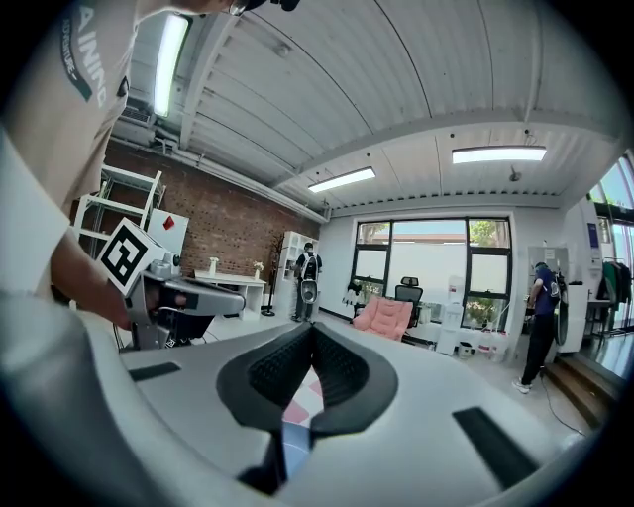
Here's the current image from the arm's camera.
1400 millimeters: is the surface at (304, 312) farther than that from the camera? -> yes
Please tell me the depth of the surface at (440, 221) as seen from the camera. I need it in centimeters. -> 266.4 centimeters
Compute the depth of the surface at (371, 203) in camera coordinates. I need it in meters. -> 3.445 meters
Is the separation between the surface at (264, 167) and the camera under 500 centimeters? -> yes
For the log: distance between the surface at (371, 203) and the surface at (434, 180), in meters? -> 1.551 meters
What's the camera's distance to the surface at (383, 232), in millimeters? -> 3507 millimeters
